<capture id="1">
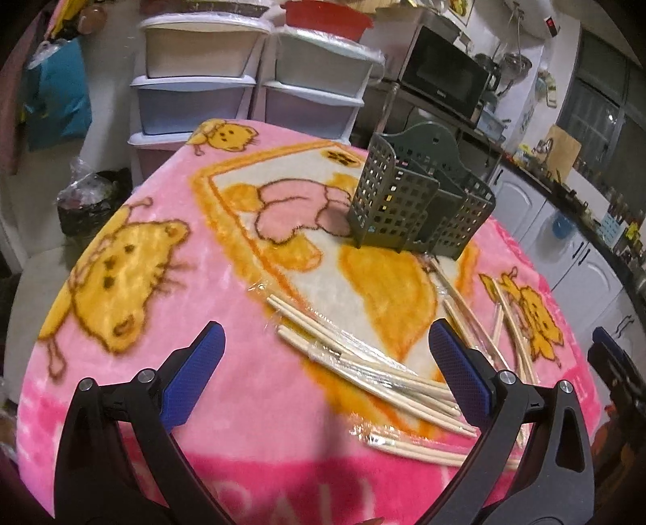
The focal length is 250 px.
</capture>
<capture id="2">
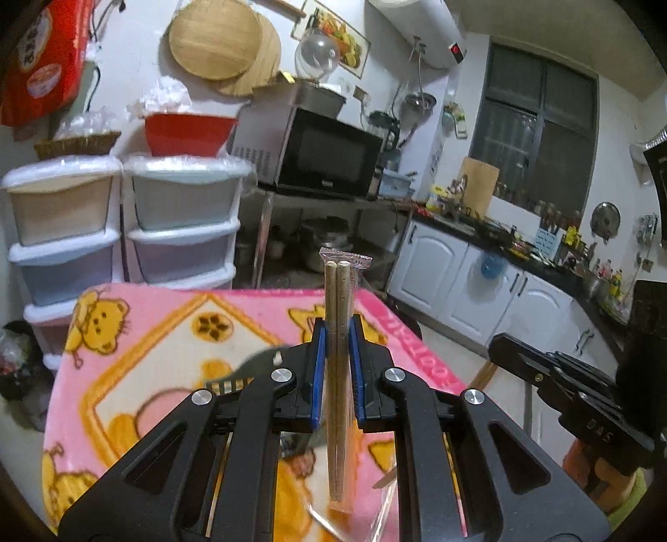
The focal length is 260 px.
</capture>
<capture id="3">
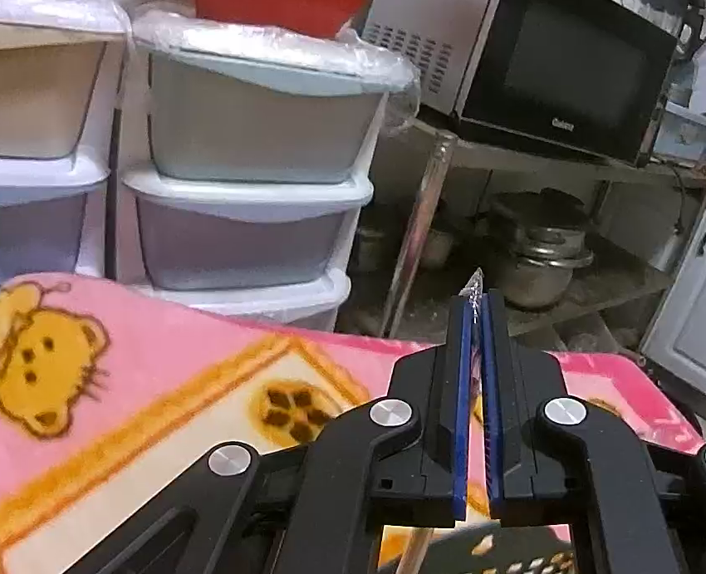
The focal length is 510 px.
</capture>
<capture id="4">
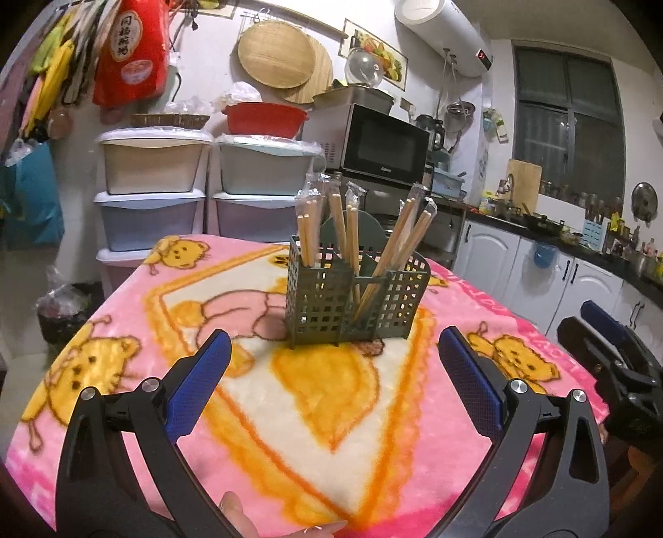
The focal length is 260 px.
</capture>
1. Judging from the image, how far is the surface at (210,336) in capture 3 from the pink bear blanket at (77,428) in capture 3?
18.9 cm
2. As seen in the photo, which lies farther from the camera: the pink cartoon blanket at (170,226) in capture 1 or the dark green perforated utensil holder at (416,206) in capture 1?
the dark green perforated utensil holder
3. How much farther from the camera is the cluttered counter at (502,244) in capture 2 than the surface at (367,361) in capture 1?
114.6 cm
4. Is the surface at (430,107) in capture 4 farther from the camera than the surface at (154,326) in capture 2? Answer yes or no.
yes
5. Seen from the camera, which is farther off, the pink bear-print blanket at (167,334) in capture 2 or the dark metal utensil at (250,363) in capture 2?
the pink bear-print blanket
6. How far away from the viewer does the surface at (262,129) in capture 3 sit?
56.3 cm
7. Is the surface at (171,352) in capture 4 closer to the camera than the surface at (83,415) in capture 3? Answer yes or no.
yes
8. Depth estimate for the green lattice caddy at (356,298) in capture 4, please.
30.6 cm
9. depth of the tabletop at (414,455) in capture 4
16.7 cm
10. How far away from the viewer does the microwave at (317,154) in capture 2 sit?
77.2 cm
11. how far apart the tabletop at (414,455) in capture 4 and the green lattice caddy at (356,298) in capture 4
19.2 cm
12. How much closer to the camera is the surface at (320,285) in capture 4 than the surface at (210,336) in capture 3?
25.1 cm
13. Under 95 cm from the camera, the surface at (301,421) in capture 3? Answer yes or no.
yes
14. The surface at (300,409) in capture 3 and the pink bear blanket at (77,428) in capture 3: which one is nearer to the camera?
the pink bear blanket at (77,428) in capture 3
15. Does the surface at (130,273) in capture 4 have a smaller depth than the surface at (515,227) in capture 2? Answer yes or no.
yes
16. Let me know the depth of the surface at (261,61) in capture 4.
79.8 cm
